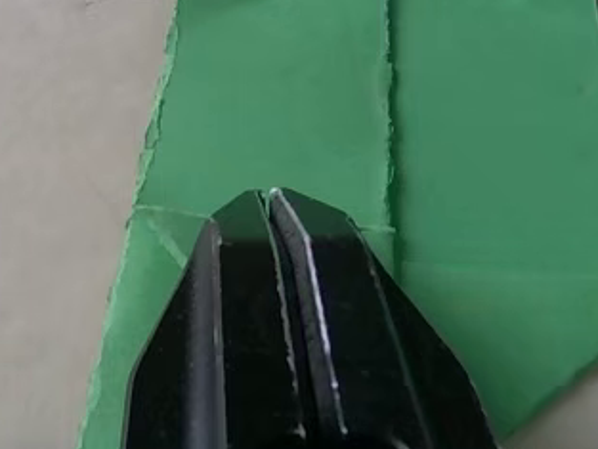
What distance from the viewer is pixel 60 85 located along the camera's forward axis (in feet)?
0.397

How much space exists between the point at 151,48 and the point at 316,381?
7.7cm

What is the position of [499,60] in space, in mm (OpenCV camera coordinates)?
(31, -25, 119)

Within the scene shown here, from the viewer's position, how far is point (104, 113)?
117mm

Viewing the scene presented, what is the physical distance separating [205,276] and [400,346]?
0.022 meters

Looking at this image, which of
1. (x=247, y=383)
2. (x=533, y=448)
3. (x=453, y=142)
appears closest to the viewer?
(x=247, y=383)

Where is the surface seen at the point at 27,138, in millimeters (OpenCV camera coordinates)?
(-43, -14, 115)

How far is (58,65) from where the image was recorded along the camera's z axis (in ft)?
0.406

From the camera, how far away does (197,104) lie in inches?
4.59

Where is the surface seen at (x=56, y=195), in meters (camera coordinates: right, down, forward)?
(-0.036, -0.004, 0.108)

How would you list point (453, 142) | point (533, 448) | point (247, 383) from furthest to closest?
point (453, 142) → point (533, 448) → point (247, 383)

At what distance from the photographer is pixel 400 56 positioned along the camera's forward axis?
0.120 m

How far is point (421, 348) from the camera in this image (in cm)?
7.2

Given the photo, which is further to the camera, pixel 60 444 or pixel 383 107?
pixel 383 107

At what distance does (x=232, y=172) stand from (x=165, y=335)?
0.130ft

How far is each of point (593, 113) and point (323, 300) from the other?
0.060 meters

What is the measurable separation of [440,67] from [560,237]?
33 millimetres

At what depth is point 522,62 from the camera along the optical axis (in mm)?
118

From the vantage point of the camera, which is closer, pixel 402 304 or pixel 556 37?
pixel 402 304

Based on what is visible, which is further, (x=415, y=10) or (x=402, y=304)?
(x=415, y=10)

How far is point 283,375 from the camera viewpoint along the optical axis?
6.6 centimetres

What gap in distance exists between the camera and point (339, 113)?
0.373 ft

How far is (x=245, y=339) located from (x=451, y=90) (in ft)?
0.206
